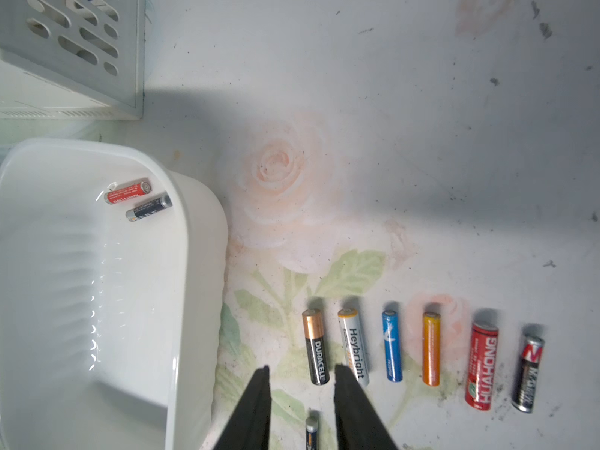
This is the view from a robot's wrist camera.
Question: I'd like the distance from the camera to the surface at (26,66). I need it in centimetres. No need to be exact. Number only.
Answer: 14

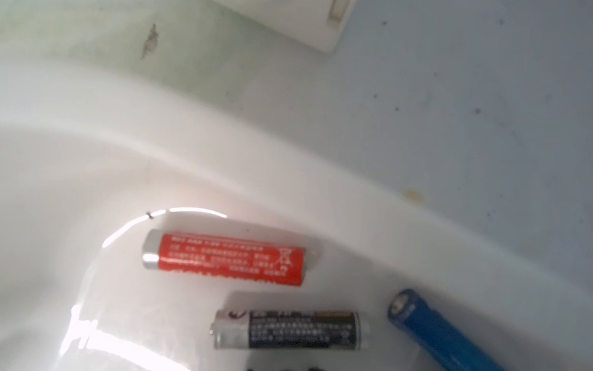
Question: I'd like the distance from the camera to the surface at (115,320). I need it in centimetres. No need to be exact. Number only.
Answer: 9

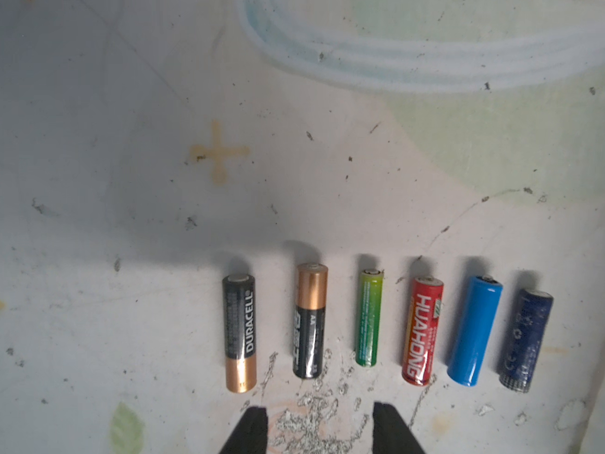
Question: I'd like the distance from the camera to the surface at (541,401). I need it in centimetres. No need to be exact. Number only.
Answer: 16

